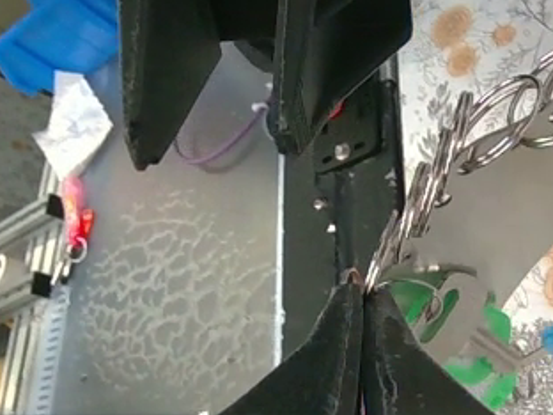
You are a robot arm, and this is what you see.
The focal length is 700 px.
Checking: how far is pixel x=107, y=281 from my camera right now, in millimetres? 802 mm
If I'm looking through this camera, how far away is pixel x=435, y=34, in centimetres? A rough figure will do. 58 cm
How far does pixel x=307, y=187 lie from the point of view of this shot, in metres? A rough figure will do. 0.62 m
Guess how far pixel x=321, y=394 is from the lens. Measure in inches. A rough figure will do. 3 in
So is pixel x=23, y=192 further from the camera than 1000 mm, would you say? yep
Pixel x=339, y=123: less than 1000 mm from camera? yep
